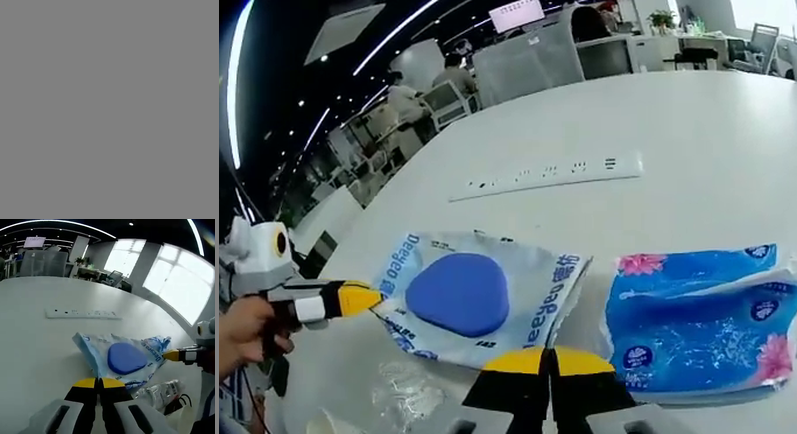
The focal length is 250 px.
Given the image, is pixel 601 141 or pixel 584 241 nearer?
pixel 584 241

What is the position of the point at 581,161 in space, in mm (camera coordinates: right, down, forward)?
(105, -82, 341)

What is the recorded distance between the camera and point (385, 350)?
0.776ft

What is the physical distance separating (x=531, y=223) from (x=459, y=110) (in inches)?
101.25

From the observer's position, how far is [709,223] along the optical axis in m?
0.175

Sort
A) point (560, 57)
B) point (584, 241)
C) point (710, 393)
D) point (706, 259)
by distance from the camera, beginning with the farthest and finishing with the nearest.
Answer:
point (560, 57) > point (584, 241) > point (706, 259) > point (710, 393)

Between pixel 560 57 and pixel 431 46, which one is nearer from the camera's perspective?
pixel 560 57

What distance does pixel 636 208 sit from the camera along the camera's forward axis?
23.1 centimetres

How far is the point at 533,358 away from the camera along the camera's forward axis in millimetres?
97

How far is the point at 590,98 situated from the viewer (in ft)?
1.827

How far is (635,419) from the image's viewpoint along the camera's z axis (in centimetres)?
4.7

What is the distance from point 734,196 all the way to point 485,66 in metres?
1.117

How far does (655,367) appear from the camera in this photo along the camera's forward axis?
0.336 feet

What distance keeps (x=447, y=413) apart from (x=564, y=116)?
0.553m

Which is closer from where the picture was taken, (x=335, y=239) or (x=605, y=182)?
(x=605, y=182)

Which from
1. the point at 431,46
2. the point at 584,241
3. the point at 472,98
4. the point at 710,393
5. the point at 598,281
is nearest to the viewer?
the point at 710,393

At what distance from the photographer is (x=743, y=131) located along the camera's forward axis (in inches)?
9.46

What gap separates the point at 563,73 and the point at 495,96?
0.322 m

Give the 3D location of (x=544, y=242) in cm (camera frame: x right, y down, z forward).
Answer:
(3.8, 2.7, 25.2)

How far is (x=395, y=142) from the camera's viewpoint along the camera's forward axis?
137.81 inches

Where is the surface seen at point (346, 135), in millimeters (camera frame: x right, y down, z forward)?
(-3327, -1713, 4036)

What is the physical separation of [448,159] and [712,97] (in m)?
0.652

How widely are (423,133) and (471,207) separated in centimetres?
307.5
